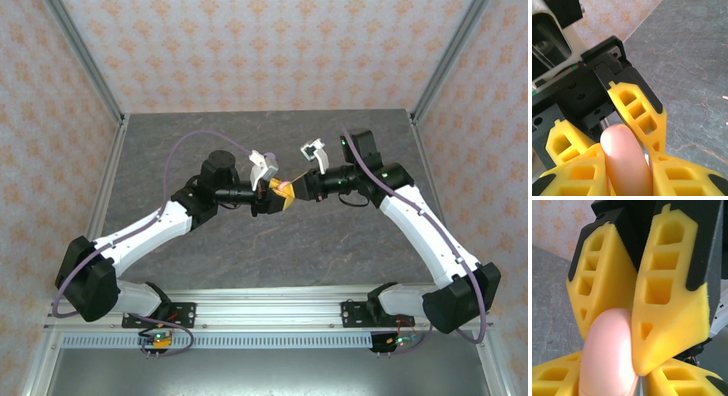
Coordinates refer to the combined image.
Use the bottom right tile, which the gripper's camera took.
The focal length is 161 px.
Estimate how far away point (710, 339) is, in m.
0.365
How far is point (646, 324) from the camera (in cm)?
5.9
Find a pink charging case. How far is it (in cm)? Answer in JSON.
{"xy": [607, 355], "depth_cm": 5.7}
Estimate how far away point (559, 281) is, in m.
0.528
